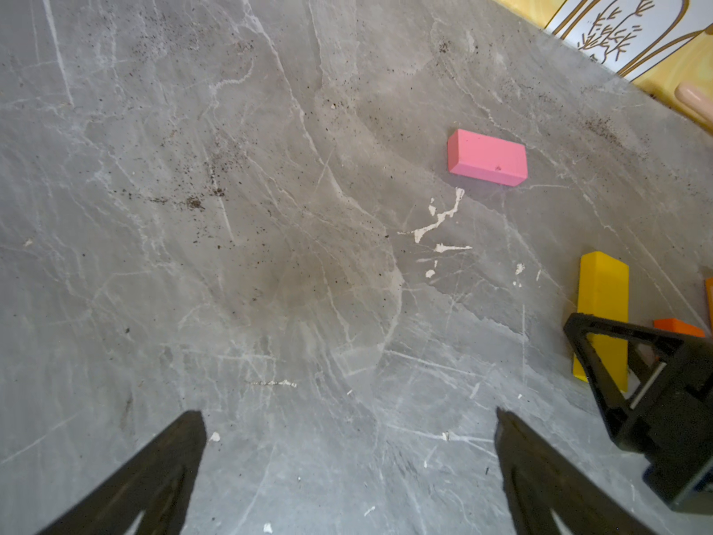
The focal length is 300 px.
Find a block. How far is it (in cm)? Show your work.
Location: (482, 157)
Edge pixels: (448, 149), (526, 167)
Span in the image = √((526 − 448)² + (167 − 149)²) = 80 px
True span ≈ 6.4 cm
Depth = focal length × true span / span in the image = 300 × 6.4 / 80 = 24.0 cm
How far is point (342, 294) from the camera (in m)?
0.19
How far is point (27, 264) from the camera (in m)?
0.16
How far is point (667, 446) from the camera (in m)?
0.14
